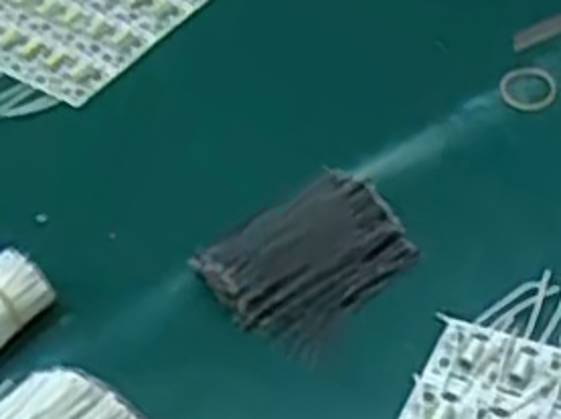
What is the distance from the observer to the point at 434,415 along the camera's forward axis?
19.19 inches

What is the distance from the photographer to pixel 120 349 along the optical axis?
55.0 centimetres

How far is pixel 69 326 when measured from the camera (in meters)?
0.560

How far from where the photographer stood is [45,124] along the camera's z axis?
0.676 metres

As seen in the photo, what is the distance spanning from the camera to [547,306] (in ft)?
1.721

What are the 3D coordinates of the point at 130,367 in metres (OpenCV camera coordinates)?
(-0.068, 0.072, 0.538)

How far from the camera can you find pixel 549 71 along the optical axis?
0.627 metres

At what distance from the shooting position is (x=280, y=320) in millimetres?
535

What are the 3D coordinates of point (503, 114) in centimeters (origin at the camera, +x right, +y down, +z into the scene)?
(11.8, -5.0, 61.6)

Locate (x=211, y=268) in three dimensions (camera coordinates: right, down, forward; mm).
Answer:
(-32, 27, 547)

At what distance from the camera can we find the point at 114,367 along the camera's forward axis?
53.9 cm

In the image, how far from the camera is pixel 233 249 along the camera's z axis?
0.546m
